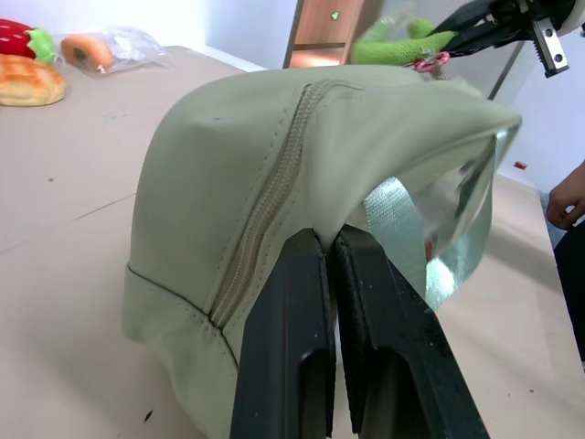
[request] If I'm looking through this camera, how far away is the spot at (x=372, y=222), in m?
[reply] It's roughly 0.11 m from the lens.
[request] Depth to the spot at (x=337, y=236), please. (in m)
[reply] Roughly 0.09 m from the viewpoint.
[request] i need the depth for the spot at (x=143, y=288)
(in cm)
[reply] 16 cm, roughly.
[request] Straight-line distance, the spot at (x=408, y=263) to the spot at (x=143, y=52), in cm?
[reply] The distance is about 65 cm.
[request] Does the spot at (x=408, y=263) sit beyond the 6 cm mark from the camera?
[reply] Yes.
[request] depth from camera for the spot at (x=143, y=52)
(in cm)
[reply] Close to 61 cm.
